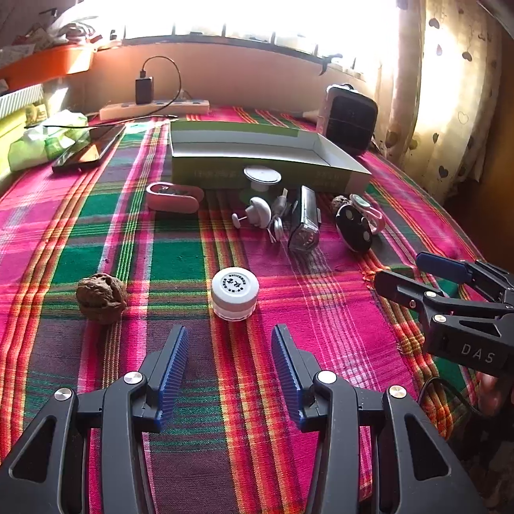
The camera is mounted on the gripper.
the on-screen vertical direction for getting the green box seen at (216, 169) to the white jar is down
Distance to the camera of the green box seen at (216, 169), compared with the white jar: farther.
